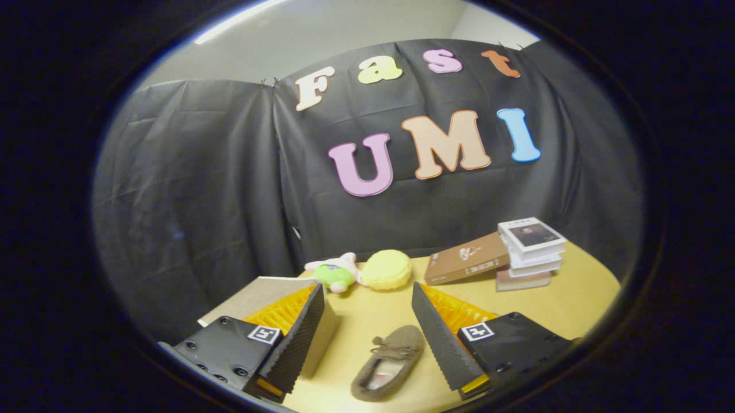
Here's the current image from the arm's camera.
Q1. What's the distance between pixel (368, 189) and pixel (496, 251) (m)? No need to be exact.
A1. 0.66 metres

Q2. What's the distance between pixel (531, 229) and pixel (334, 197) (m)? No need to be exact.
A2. 0.92 metres

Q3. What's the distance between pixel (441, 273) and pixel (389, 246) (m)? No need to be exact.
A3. 0.46 metres

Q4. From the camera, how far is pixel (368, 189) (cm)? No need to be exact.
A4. Roughly 92 centimetres from the viewpoint.

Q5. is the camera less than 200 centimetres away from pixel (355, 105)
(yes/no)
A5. yes

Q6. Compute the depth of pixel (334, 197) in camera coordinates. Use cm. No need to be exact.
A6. It's about 99 centimetres away.

